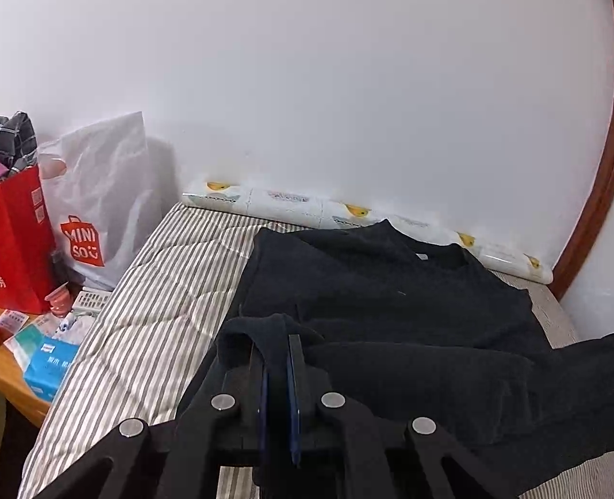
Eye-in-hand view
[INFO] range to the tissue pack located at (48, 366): 0.27 m.
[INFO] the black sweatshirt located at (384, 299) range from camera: 0.35 m.
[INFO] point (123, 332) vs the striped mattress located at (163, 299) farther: The striped mattress located at (163, 299).
